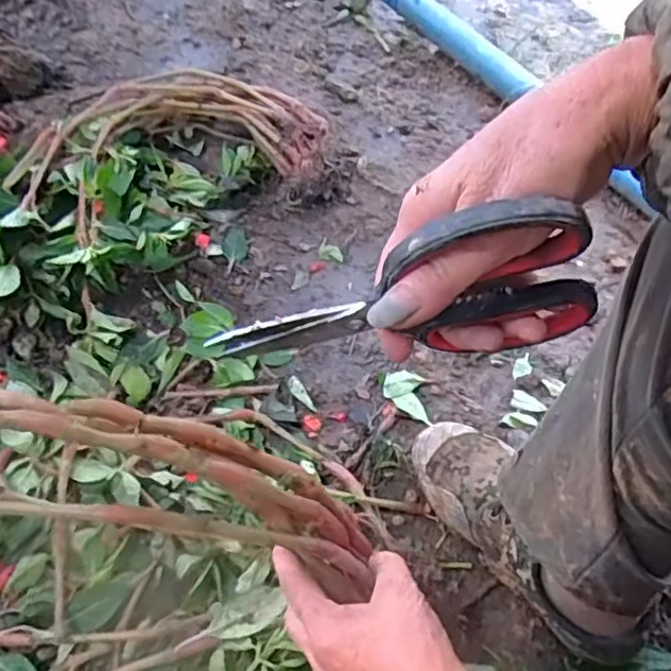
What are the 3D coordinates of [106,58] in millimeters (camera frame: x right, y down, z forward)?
(-348, -421, 1009)

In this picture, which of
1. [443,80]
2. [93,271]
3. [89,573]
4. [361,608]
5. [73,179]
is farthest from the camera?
[443,80]

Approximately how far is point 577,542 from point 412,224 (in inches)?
11.68

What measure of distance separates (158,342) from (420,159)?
1.391 ft

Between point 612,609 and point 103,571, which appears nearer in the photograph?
point 612,609

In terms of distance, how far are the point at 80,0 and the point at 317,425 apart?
0.897 meters

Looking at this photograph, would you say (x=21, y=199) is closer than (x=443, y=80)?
Yes

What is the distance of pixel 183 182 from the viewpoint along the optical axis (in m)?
0.808

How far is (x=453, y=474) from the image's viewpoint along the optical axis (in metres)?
0.588

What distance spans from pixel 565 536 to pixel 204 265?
0.468 m

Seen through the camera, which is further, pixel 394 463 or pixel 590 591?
pixel 394 463

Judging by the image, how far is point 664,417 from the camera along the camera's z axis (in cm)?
33.0

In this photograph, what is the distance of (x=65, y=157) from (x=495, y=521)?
61.5 cm

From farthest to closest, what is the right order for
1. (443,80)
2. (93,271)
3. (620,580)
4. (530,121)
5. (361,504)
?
(443,80) → (93,271) → (361,504) → (620,580) → (530,121)

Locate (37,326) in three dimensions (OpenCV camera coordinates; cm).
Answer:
(-31.6, -1.0, 70.3)

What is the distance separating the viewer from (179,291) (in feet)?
2.406

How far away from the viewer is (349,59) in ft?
3.626

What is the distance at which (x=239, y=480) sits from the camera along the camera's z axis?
0.367m

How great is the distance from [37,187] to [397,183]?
16.24 inches

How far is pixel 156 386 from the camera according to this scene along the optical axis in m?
0.664

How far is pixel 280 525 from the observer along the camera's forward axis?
1.272 ft

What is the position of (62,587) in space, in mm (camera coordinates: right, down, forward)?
(-217, 200, 526)

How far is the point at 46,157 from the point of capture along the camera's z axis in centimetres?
75.3
